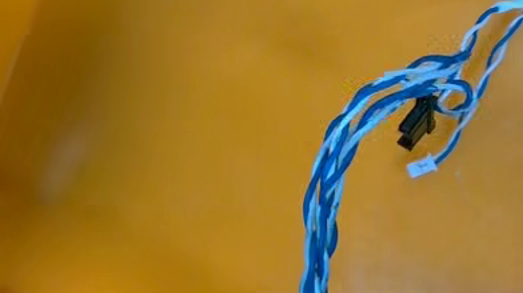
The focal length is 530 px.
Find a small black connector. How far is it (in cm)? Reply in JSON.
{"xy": [418, 123], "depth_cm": 16.2}
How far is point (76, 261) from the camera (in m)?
0.187
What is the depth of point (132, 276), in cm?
18.8
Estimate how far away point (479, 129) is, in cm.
16.3
